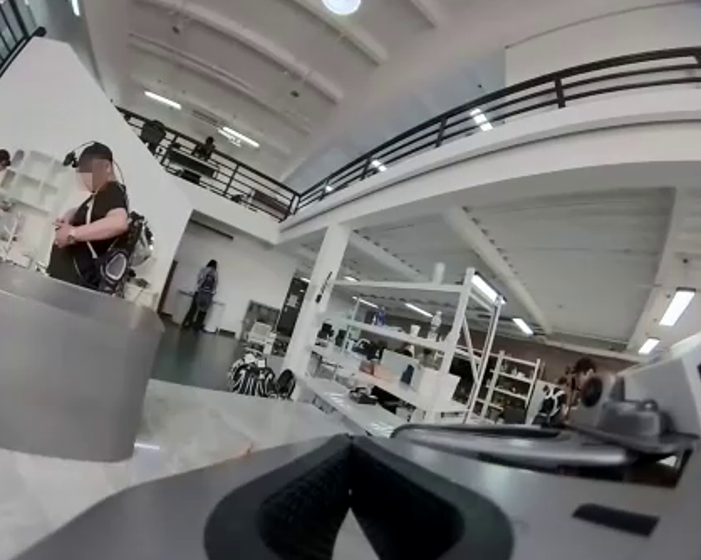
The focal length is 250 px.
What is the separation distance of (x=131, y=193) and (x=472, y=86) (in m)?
5.788

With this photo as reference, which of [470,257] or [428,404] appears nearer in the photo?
[428,404]

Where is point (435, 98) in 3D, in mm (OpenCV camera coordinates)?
(1663, -3636, 4435)

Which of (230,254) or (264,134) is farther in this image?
(264,134)

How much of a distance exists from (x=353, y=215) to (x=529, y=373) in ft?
17.128

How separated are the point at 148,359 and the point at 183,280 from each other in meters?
5.775

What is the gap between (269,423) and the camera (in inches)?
24.93

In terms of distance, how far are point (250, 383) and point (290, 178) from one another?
652.6 cm

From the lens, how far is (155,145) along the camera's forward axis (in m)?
4.018

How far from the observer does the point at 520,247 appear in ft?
9.192

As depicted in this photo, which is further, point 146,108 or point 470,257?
point 146,108

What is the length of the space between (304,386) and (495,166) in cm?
300.1

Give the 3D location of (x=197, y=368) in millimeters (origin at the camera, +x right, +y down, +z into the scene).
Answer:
(-2031, 1127, 2904)

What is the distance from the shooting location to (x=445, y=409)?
156.6cm

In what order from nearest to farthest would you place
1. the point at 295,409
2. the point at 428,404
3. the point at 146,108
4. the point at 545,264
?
the point at 295,409
the point at 428,404
the point at 545,264
the point at 146,108

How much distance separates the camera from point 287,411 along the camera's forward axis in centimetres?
77.2

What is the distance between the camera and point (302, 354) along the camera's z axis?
3028mm

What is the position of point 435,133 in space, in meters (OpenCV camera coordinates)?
(0.961, -1.695, 2.679)

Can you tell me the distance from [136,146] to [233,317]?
4.038 metres

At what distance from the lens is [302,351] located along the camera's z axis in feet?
9.933

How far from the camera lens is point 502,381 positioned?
523.2 cm

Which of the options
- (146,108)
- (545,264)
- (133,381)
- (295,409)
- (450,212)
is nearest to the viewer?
(133,381)

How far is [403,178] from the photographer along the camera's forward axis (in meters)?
2.484
